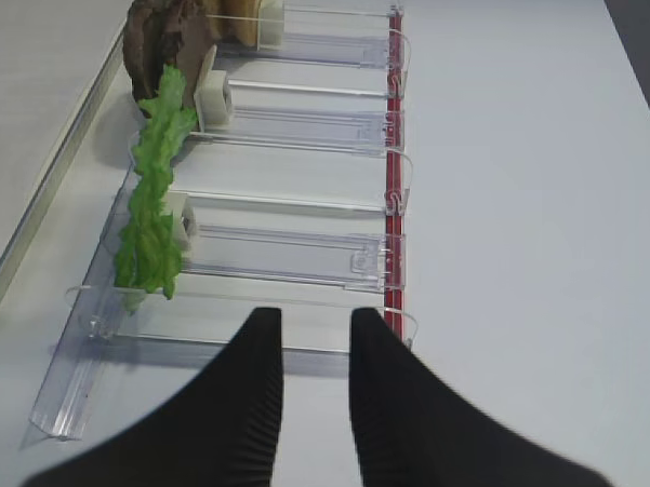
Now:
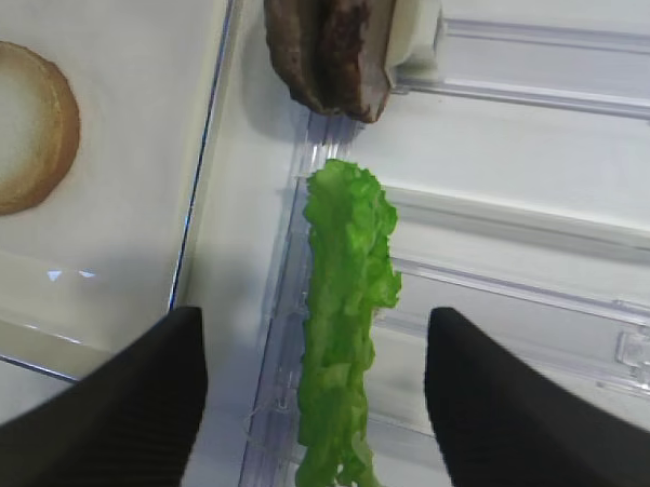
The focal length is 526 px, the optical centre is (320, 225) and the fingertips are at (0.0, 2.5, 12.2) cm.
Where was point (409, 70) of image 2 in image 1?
[211, 124]
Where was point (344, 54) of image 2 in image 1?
[168, 52]
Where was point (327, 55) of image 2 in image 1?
[158, 54]
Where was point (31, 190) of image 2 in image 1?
out of view
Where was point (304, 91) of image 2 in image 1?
[142, 79]
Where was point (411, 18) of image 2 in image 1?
[206, 75]
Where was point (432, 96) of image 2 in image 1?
[227, 145]
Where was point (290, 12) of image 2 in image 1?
[138, 28]
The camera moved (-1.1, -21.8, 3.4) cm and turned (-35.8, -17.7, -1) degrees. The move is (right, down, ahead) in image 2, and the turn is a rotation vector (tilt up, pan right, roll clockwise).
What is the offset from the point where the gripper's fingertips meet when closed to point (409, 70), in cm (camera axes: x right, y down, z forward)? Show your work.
In image 1: (211, 124)
Lens distortion: small
Corrected for the turn = (211, 124) rotated by (35.8, 17.7, 1) degrees = (377, -329)
Disparity in y = -329 - 70 = -399 px
Pixels from centre = -329 - 225 = -554 px
Depth = (focal length * move down - pixels from centre * move ahead) / disparity = (526 * (-21.8) - (-554) * 3.4) / (-399) = (-11466.8 - (-1883.6)) / (-399) = -9583.2 / (-399) = 24.0 cm
Right of the camera = (x - centre x) * depth / focal length = (409 - 320) * 24.0 / 526 = 4.1 cm
Down from the camera = (y - centre y) * depth / focal length = (70 - 225) * 24.0 / 526 = -7.1 cm
From the fingertips = (right, down, depth) - fingertips = (4.1, -7.1, 24.0) - (0.0, 2.5, 12.2) = (4.1, -9.6, 11.8) cm
Would closing now pinch that exact spot? no
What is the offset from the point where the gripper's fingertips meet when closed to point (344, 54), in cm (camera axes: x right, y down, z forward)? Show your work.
In image 1: (168, 52)
Lens distortion: small
Corrected for the turn = (168, 52) rotated by (35.8, 17.7, 1) degrees = (311, -472)
Disparity in y = -472 - 54 = -526 px
Pixels from centre = -472 - 225 = -697 px
Depth = (focal length * move down - pixels from centre * move ahead) / disparity = (526 * (-21.8) - (-697) * 3.4) / (-526) = (-11466.8 - (-2369.8)) / (-526) = -9097 / (-526) = 17.3 cm
Right of the camera = (x - centre x) * depth / focal length = (344 - 320) * 17.3 / 526 = 0.8 cm
Down from the camera = (y - centre y) * depth / focal length = (54 - 225) * 17.3 / 526 = -5.6 cm
From the fingertips = (right, down, depth) - fingertips = (0.8, -5.6, 17.3) - (0.0, 2.5, 12.2) = (0.8, -8.1, 5.1) cm
Would closing now pinch that exact spot? no
